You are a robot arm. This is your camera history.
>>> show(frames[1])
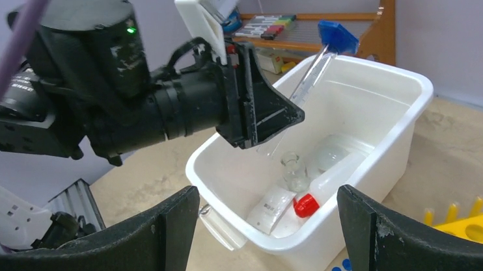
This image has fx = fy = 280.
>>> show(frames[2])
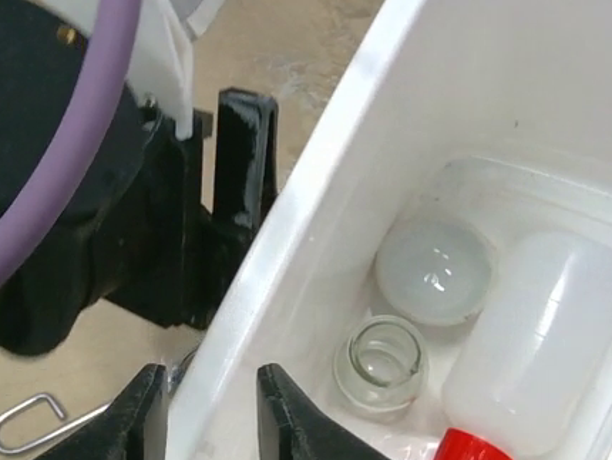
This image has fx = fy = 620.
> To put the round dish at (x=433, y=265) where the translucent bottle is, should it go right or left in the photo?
right
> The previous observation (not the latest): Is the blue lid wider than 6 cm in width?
no
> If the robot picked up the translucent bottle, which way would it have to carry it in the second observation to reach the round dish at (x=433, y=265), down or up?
up
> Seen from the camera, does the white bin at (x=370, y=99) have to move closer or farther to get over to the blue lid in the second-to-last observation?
closer
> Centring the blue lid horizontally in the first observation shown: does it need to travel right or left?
left
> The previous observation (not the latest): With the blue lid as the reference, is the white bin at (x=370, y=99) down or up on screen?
down
